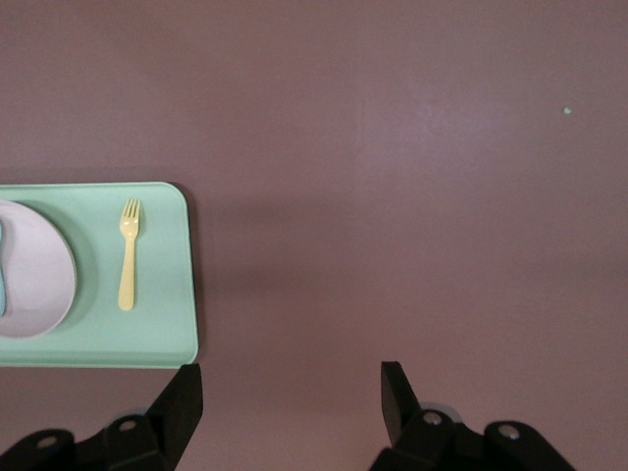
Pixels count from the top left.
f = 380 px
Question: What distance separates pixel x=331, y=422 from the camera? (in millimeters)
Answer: 553 mm

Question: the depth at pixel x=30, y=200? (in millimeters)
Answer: 512 mm

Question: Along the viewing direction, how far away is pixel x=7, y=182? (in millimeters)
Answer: 513 mm

